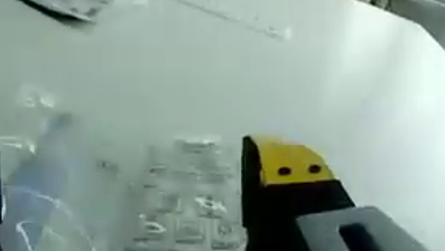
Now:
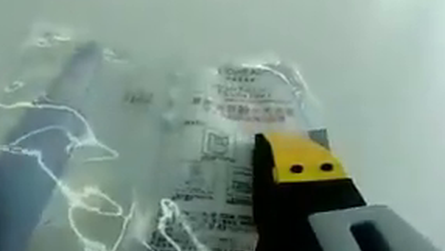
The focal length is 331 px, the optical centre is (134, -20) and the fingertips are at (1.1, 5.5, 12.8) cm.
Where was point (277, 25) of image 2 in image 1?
[228, 109]
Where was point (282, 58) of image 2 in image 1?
[233, 135]
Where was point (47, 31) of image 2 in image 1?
[32, 93]
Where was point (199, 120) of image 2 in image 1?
[157, 185]
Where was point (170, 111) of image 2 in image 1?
[132, 178]
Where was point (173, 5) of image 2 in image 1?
[138, 84]
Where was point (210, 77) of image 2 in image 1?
[168, 150]
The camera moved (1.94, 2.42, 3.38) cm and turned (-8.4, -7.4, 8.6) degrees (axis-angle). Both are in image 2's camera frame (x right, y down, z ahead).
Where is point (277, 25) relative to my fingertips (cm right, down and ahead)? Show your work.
Same point in image 1: (228, 109)
Lens distortion: too large to triangulate
Estimated depth ≈ 20.8 cm
Right of the camera ≈ 9.7 cm
Down from the camera ≈ 3.0 cm
From the fingertips = (right, down, depth) − fingertips = (9.7, 3.0, 20.8) − (1.1, 5.5, 12.8) = (8.6, -2.5, 8.0) cm
If I closed now, would that point be between the fingertips? no
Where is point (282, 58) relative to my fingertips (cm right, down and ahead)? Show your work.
Same point in image 1: (233, 135)
Lens distortion: too large to triangulate
Estimated depth ≈ 17.5 cm
Right of the camera ≈ 8.6 cm
Down from the camera ≈ 4.5 cm
From the fingertips = (right, down, depth) − fingertips = (8.6, 4.5, 17.5) − (1.1, 5.5, 12.8) = (7.5, -1.0, 4.7) cm
If I closed now, would that point be between the fingertips? no
